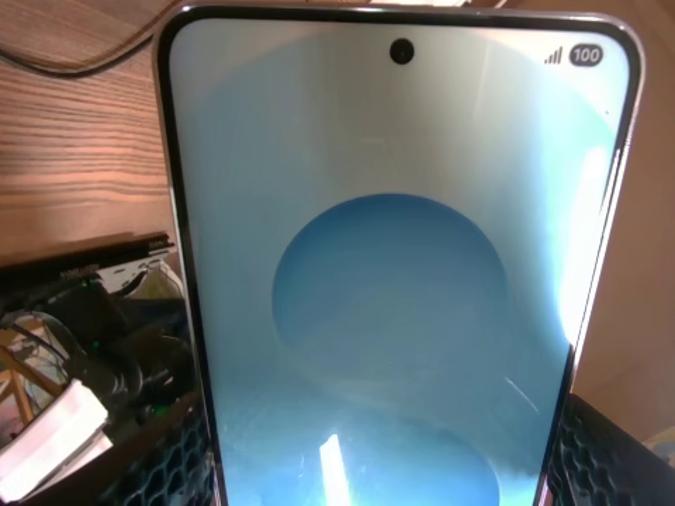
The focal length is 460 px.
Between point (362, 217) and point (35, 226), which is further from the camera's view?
point (35, 226)

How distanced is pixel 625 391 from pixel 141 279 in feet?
2.77

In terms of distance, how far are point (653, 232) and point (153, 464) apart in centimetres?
88.7

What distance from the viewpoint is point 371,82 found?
0.07 meters

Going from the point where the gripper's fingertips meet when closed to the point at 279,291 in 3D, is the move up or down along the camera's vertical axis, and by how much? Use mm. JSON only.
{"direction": "up", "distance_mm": 27}

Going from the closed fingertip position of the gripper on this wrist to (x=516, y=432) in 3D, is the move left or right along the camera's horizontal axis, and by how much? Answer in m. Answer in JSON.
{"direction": "right", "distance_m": 0.025}

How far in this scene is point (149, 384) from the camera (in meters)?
0.43

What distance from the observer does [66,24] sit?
0.860 feet

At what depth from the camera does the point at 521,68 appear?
0.207ft

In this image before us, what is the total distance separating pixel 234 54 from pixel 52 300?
47.8cm

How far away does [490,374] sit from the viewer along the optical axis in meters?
0.08

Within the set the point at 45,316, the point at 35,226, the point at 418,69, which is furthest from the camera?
the point at 45,316

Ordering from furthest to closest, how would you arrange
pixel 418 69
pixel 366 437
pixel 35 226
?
pixel 35 226 > pixel 366 437 > pixel 418 69

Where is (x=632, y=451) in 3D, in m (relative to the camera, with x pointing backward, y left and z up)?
(-0.064, -0.044, -0.030)

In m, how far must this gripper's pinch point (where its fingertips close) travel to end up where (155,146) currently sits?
0.39

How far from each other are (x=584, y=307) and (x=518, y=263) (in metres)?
0.01

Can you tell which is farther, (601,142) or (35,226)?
(35,226)

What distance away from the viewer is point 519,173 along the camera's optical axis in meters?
0.07

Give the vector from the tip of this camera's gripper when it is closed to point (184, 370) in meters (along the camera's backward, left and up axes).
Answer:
(-0.367, 0.157, -0.081)

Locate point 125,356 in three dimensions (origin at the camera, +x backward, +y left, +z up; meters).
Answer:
(-0.435, 0.192, -0.095)

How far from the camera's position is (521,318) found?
76 millimetres

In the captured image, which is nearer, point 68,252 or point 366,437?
point 366,437

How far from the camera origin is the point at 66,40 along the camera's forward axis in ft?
0.89

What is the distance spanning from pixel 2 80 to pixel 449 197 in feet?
0.97

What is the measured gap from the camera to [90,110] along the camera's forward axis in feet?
1.08

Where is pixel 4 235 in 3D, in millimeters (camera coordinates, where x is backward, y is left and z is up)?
(-394, 267, 14)
